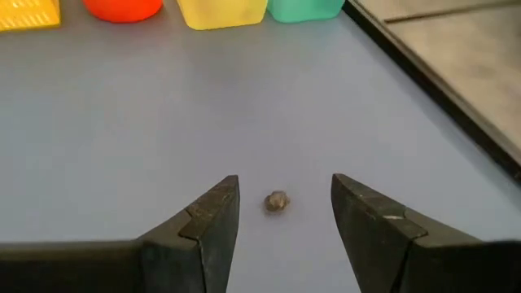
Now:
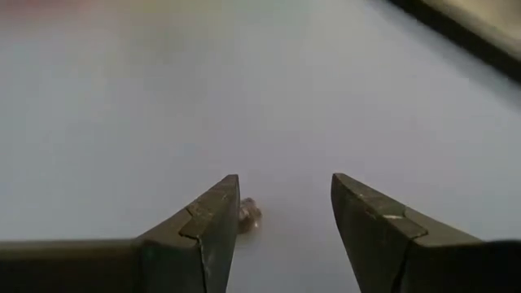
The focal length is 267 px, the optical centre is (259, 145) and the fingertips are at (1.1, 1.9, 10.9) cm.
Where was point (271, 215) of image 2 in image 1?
[297, 203]
